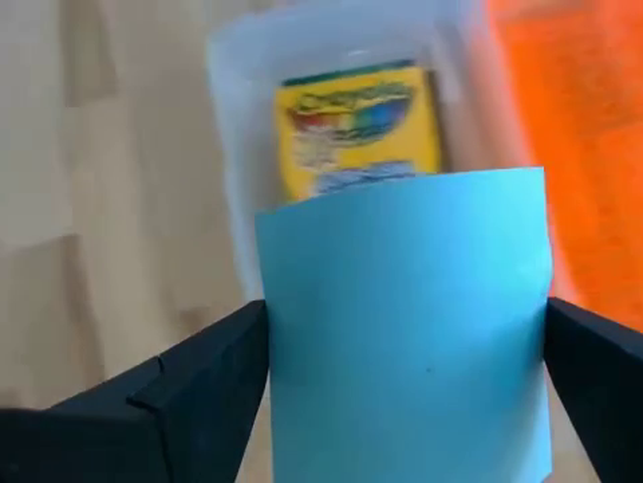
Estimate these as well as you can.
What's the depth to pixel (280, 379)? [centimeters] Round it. Close to 10 centimeters.
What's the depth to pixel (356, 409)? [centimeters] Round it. Close to 8 centimeters.
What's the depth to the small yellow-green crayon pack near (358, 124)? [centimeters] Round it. Close to 20 centimeters.
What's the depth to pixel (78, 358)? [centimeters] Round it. Close to 22 centimeters.
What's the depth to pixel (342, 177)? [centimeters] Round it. Close to 20 centimeters.
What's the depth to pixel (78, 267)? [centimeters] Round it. Close to 23 centimeters.
